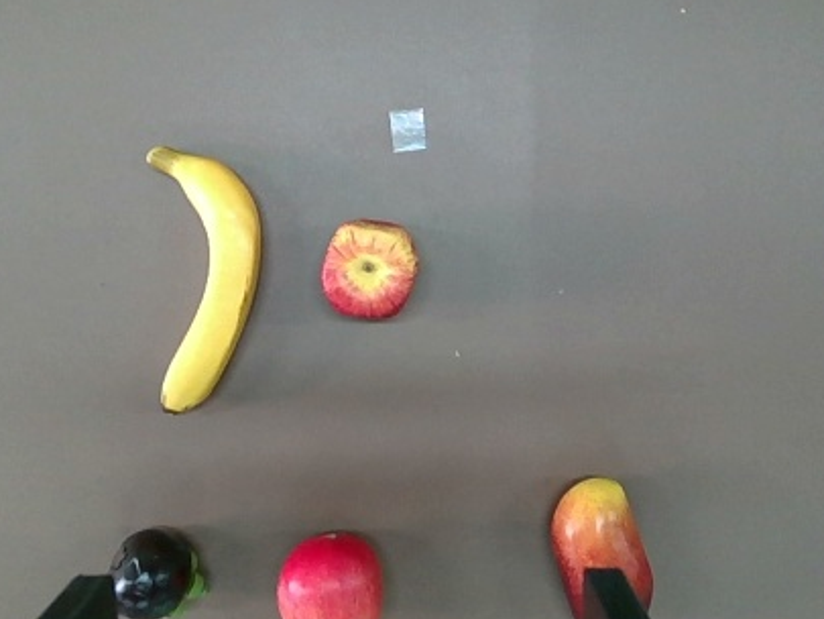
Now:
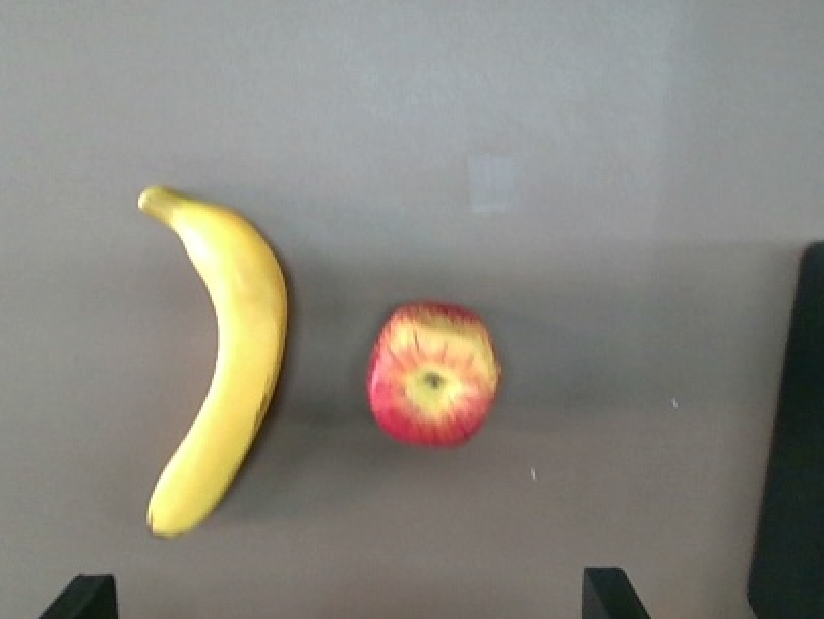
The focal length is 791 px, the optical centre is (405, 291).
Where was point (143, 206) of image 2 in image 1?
[150, 161]
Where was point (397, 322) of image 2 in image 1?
[340, 229]
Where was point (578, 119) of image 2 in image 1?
[468, 79]
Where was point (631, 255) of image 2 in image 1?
[517, 178]
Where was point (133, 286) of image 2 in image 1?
[144, 224]
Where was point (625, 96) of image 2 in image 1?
[501, 60]
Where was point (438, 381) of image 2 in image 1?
[371, 267]
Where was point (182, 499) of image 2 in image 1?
[187, 379]
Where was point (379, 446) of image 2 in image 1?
[337, 338]
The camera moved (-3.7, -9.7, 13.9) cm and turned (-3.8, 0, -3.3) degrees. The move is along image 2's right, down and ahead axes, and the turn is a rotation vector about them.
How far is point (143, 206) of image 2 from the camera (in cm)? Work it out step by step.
In image 1: (150, 161)
Lens distortion: small
Corrected for the turn = (150, 161) rotated by (3.8, 0, 3.3) degrees = (156, 92)
Disparity in y = 92 - 206 = -114 px
Pixels from centre = 92 - 291 = -199 px
Depth = (focal length * move down - pixels from centre * move ahead) / disparity = (791 * (-9.7) - (-199) * 13.9) / (-114) = (-7672.7 - (-2766.1)) / (-114) = -4906.6 / (-114) = 43.0 cm
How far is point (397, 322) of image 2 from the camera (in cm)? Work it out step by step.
In image 1: (340, 229)
Lens distortion: small
Corrected for the turn = (340, 229) rotated by (3.8, 0, 3.3) degrees = (345, 172)
Disparity in y = 172 - 322 = -150 px
Pixels from centre = 172 - 291 = -119 px
Depth = (focal length * move down - pixels from centre * move ahead) / disparity = (791 * (-9.7) - (-119) * 13.9) / (-150) = (-7672.7 - (-1654.1)) / (-150) = -6018.6 / (-150) = 40.1 cm
